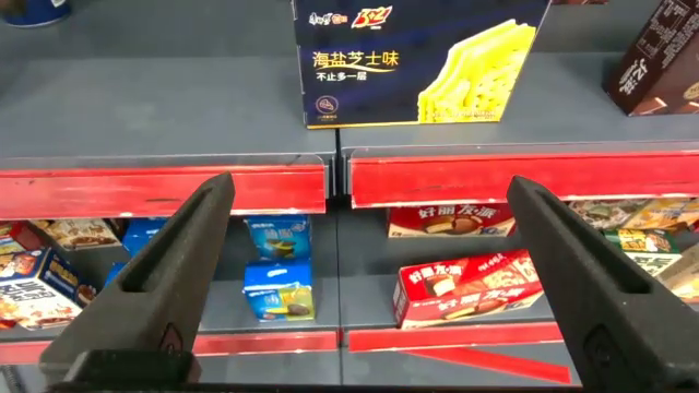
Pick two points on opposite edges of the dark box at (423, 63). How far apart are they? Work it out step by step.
Real span ≈ 16.2 cm
Endpoints: (300, 63), (522, 63)
Apparent span = 522 − 300 = 222 px
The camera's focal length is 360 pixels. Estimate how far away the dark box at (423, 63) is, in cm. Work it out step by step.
Depth = focal length × real span ÷ apparent span = 360 × 16.2 ÷ 222 = 26.3 cm
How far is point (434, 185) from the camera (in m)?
0.301
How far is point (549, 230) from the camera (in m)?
0.099
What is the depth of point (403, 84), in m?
0.277
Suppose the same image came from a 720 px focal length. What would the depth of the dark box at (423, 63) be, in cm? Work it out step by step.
Depth = focal length × real span ÷ apparent span = 720 × 16.2 ÷ 222 = 52.5 cm
